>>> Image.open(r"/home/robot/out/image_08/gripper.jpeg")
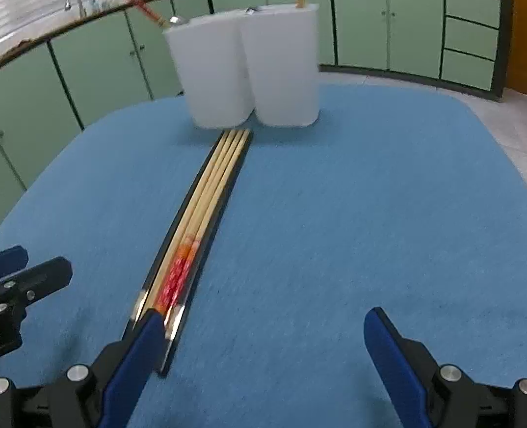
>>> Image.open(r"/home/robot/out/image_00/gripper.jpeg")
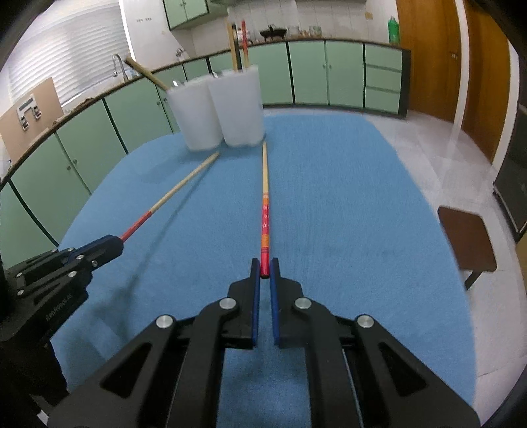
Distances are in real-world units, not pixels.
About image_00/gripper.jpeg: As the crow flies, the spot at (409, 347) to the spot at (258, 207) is 192 mm.
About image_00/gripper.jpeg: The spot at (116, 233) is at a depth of 219 mm.
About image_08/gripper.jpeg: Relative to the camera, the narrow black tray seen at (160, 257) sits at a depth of 190 mm.
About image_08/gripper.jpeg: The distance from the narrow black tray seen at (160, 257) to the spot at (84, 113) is 1456 mm.
